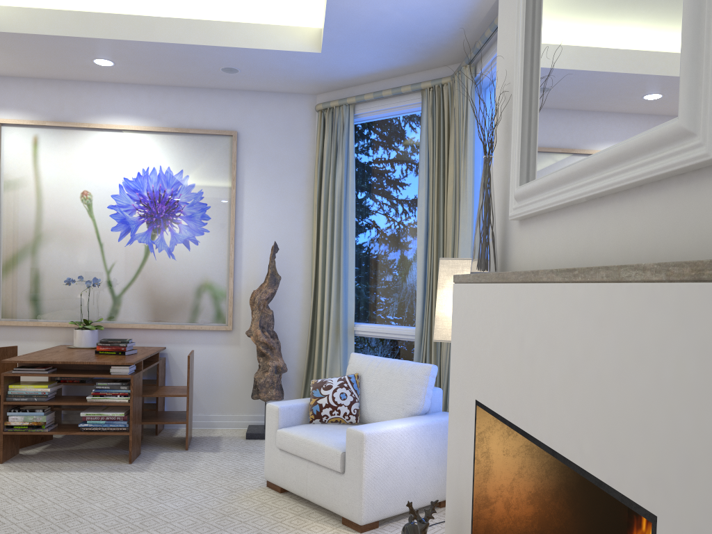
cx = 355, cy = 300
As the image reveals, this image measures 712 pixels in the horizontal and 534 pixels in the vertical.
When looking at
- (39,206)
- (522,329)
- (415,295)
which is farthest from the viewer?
(39,206)

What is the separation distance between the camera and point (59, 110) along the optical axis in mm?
4409

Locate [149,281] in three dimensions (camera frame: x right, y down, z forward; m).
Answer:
(-1.50, -0.14, 4.49)

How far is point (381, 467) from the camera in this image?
9.03 ft

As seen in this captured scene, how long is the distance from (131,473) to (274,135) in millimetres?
2545

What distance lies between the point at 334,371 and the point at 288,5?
94.6 inches

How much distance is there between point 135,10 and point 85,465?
2.74 metres

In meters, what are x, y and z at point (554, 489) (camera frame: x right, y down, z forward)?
(0.56, 0.54, 1.74)

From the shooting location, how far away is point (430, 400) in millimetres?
3078

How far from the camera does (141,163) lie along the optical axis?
4462 millimetres

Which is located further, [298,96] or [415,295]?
[298,96]

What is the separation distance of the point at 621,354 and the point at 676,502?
0.23m

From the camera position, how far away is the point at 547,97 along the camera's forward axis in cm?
150

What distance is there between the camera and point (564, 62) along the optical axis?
141cm

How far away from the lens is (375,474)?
107 inches

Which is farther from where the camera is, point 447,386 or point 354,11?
point 447,386

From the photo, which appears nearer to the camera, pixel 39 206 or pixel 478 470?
pixel 478 470

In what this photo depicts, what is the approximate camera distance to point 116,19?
3629 millimetres

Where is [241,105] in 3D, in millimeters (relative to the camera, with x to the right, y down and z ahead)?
(-841, -1432, 4529)

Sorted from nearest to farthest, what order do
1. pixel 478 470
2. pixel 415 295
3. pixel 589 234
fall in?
1. pixel 589 234
2. pixel 478 470
3. pixel 415 295

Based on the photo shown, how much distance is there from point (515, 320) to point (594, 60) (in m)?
0.58

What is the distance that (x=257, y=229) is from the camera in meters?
4.56

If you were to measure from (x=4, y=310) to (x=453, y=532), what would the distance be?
12.5 feet
